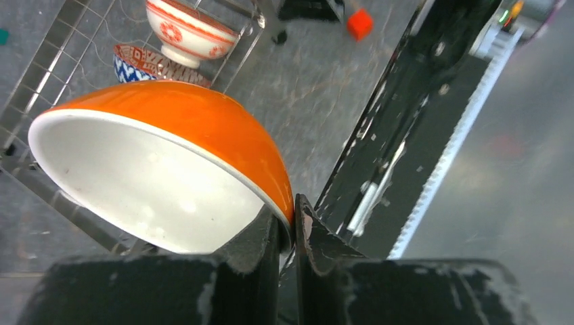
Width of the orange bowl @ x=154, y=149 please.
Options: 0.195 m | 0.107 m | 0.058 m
0.107 m
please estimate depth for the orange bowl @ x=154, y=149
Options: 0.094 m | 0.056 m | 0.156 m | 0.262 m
0.156 m
